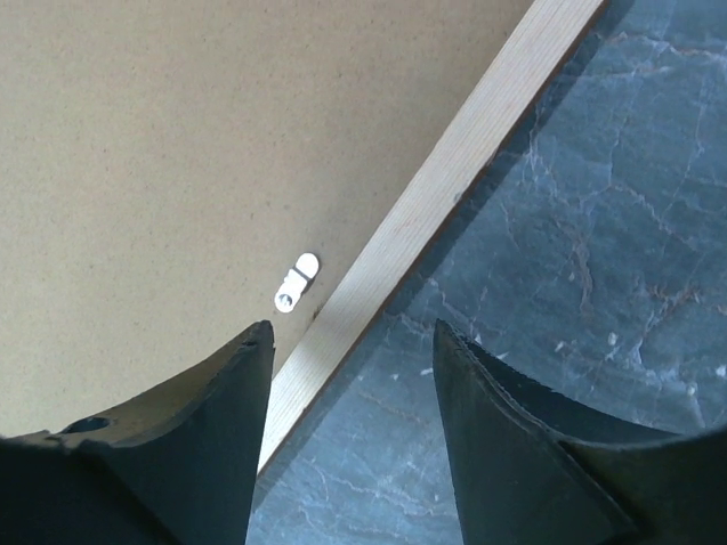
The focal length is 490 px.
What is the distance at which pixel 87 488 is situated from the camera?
49 millimetres

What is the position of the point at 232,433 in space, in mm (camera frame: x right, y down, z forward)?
(-27, 33, 101)

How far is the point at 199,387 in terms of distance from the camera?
0.092 metres

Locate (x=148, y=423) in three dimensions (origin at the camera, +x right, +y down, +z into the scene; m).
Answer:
(-0.032, 0.023, 0.074)

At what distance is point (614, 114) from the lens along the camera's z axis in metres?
0.148

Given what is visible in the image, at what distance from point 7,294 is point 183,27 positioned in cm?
13.5

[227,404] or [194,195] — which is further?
[194,195]

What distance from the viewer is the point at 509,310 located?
6.42 inches

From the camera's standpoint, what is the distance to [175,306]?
0.605 feet

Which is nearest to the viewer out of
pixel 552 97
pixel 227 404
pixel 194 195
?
pixel 227 404

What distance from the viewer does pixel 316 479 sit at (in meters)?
0.190

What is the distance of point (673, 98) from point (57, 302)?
231mm

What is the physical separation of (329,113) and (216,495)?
0.118m

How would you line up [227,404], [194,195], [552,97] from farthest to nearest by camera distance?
[194,195]
[552,97]
[227,404]

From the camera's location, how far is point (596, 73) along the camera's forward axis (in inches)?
5.82

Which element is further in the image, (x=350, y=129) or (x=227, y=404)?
(x=350, y=129)

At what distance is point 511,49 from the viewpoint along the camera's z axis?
0.452ft

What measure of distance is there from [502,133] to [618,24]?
0.048m

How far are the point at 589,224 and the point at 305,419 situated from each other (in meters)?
0.121

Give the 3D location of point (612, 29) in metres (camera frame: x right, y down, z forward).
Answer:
(0.073, -0.072, 0.145)

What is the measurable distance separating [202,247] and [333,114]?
0.067m

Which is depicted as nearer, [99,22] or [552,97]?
[552,97]

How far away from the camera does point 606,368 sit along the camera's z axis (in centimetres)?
15.7
